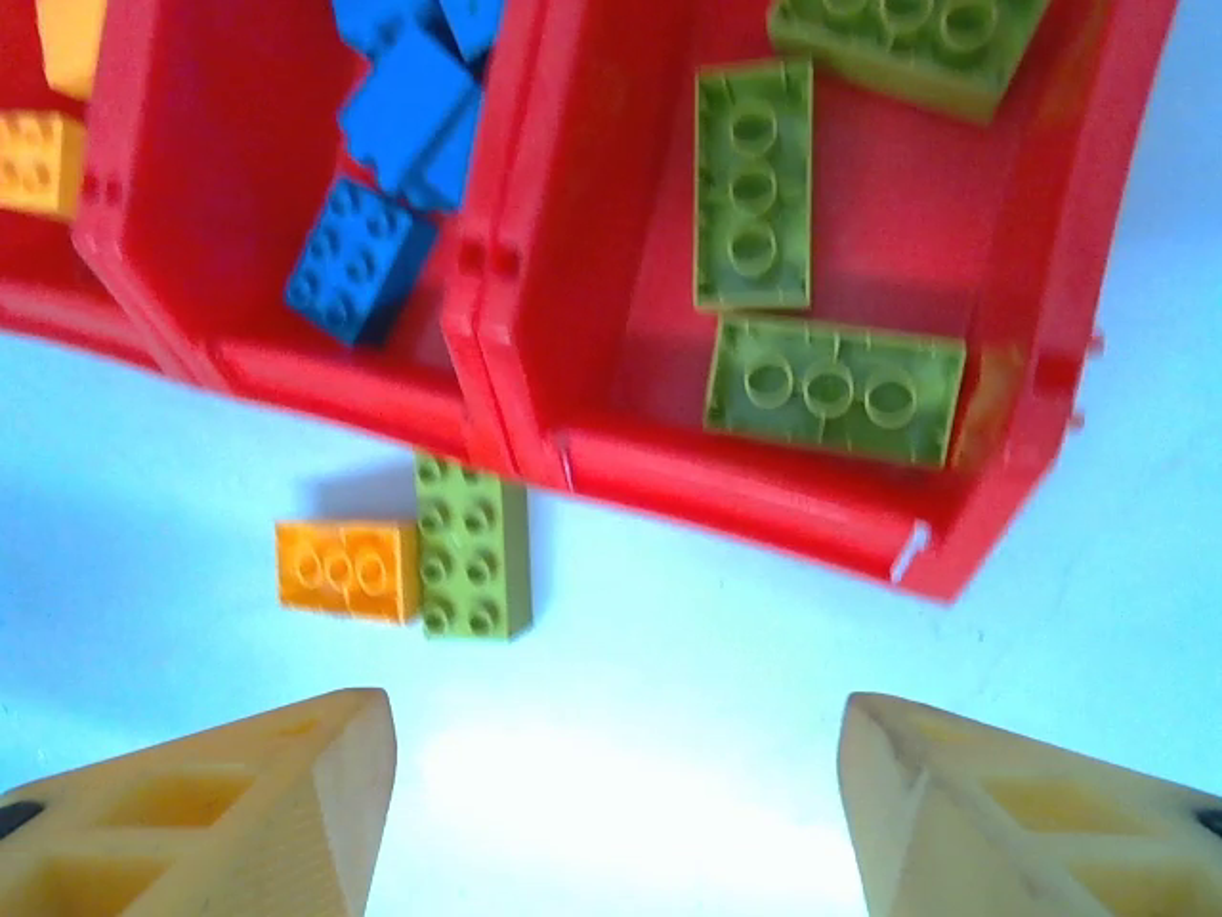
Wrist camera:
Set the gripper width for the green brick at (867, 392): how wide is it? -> 3.2cm
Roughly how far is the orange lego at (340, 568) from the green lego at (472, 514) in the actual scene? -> 5.5cm
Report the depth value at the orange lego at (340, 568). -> 25.6cm
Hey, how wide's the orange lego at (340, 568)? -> 3.2cm
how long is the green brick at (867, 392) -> 6.3cm
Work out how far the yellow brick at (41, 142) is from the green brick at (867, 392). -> 29.1cm
